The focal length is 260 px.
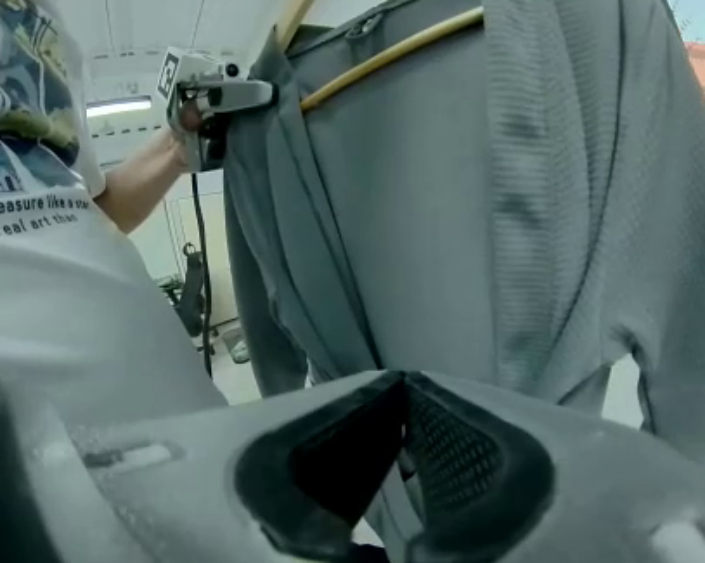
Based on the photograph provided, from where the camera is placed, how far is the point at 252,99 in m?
0.224

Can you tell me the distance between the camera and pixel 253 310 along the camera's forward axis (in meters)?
0.329

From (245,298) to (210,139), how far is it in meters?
0.198

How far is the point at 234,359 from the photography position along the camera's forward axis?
2321 millimetres

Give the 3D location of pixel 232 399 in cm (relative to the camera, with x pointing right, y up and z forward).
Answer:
(-90.3, -88.3, 190.2)

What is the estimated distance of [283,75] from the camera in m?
0.207

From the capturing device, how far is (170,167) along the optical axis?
0.314 m

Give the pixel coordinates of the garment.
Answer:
(543, 177)

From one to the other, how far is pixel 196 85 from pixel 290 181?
0.584 ft

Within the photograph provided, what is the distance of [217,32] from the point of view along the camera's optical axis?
1.593 m

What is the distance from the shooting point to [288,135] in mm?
220

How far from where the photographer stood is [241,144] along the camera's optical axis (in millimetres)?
266

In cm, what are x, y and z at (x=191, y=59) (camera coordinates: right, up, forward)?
(-19.9, 23.9, 22.2)

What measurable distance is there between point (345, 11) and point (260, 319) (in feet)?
5.676

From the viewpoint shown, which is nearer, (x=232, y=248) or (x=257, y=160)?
(x=257, y=160)

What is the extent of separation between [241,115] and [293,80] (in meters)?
0.084
